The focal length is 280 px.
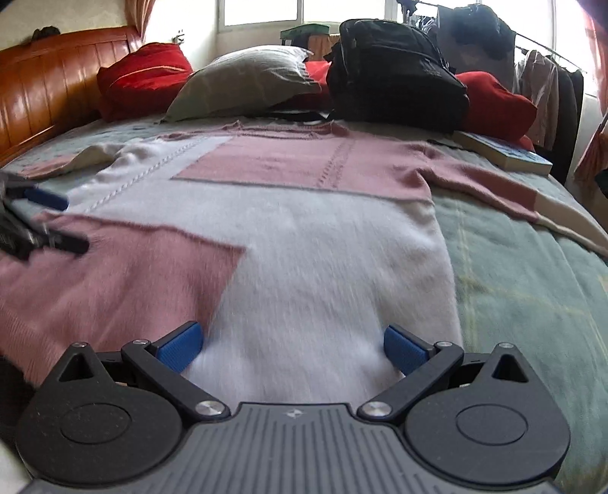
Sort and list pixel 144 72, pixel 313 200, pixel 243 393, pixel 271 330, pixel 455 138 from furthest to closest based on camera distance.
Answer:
pixel 144 72
pixel 455 138
pixel 313 200
pixel 271 330
pixel 243 393

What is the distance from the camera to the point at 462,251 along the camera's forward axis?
8.01 inches

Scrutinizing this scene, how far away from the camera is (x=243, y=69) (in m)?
0.657

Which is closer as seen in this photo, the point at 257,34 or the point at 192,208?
the point at 192,208

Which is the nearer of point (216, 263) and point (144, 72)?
point (216, 263)

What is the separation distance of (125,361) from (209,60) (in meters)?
2.859

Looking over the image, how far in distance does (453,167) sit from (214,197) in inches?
12.40

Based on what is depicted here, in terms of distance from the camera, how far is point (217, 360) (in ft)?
0.429

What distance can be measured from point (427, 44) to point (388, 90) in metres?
0.257

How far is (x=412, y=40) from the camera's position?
0.527 meters

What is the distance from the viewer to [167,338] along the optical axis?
0.101m

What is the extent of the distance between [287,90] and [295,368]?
711 mm

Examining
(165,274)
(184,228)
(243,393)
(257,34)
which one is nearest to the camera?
(243,393)

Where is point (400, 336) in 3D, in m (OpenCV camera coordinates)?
(0.046, 0.033, 0.115)

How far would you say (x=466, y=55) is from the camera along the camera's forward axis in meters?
1.137

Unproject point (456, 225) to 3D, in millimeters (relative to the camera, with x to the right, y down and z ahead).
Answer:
(152, -33, 234)

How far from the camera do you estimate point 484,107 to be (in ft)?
2.009

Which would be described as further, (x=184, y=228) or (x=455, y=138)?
(x=455, y=138)

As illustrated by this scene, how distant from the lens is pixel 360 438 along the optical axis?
0.047m

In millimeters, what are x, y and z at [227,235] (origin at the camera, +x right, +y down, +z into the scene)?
(-50, -18, 204)

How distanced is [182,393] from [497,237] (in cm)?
28.6

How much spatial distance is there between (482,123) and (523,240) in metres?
0.645

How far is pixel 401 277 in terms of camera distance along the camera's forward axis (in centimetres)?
17.0
